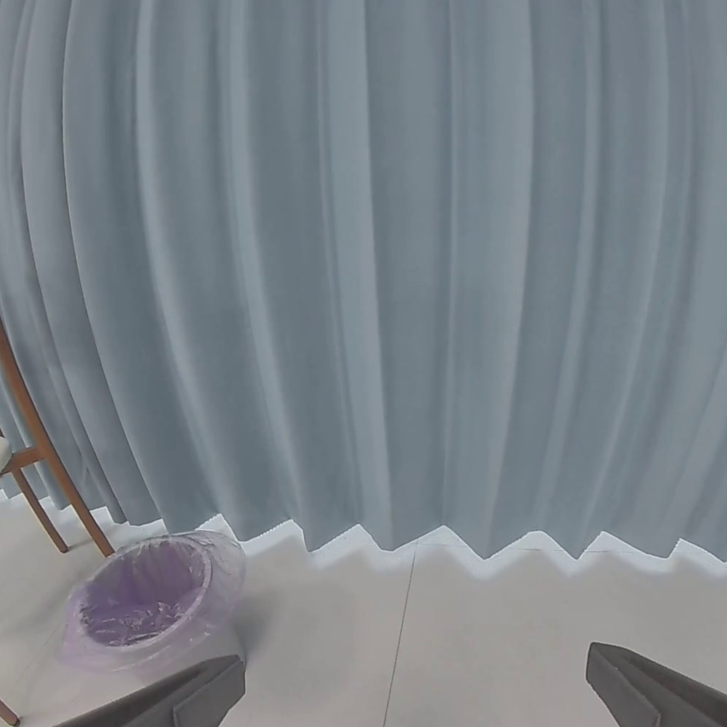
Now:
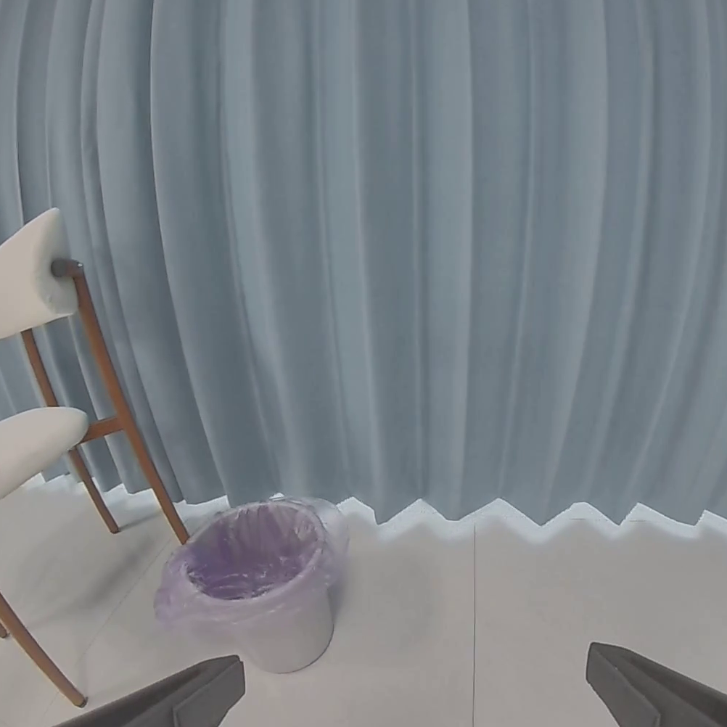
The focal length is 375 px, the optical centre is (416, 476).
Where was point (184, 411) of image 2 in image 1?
[118, 433]
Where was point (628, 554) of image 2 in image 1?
[589, 588]
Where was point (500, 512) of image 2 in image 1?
[444, 541]
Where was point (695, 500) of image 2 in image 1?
[668, 527]
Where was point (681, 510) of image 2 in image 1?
[652, 539]
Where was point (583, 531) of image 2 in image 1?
[537, 563]
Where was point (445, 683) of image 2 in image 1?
out of view
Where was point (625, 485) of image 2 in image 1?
[583, 511]
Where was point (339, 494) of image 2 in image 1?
[275, 517]
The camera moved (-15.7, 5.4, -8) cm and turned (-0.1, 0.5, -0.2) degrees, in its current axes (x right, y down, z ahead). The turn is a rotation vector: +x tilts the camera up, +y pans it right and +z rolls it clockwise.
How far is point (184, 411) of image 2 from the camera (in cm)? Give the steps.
In image 1: (118, 433)
Lens distortion: too large to triangulate
Depth by eye ≈ 84.8 cm
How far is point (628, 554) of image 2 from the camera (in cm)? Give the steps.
In image 1: (589, 588)
Lens distortion: too large to triangulate
Depth by eye ≈ 80.7 cm
